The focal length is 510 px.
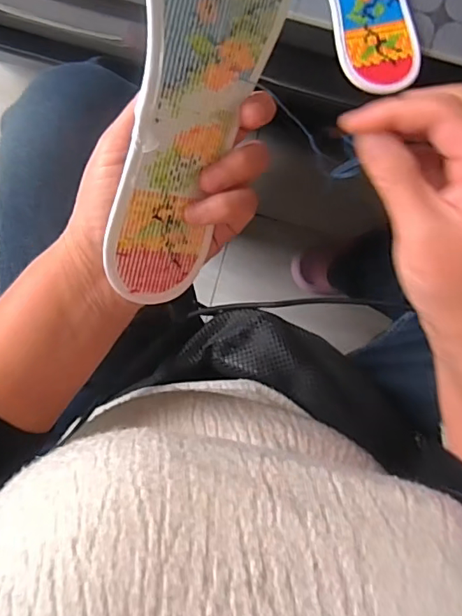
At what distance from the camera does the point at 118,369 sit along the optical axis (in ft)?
1.327

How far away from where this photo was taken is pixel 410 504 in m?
0.238

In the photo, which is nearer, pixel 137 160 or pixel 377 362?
pixel 137 160

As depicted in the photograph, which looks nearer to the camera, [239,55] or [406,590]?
[406,590]

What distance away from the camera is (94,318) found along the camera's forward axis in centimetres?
27.0

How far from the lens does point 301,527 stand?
0.702ft

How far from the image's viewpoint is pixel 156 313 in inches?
16.51

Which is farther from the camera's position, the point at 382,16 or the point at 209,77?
the point at 382,16

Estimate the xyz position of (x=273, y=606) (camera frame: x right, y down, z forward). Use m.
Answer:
(0.013, 0.101, 0.197)

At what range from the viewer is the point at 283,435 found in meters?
0.323

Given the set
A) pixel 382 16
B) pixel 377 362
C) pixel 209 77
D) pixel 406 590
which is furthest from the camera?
pixel 377 362

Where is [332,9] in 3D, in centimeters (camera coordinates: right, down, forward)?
(8.0, -23.3, 37.6)

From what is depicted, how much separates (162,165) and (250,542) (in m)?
0.163

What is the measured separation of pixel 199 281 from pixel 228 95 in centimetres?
64.1

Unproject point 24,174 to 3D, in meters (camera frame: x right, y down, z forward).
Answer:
(-0.156, -0.100, 0.362)

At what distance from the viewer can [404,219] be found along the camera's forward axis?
25.0 cm

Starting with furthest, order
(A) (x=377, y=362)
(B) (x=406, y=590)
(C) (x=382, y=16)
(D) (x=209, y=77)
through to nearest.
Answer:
(A) (x=377, y=362)
(C) (x=382, y=16)
(D) (x=209, y=77)
(B) (x=406, y=590)

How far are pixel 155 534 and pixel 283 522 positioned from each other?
0.050 m

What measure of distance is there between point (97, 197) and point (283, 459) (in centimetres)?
15.0

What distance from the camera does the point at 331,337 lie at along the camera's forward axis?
0.886 meters

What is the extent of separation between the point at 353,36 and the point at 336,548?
344 millimetres

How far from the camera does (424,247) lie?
24.7cm

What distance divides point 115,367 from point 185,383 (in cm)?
6.0
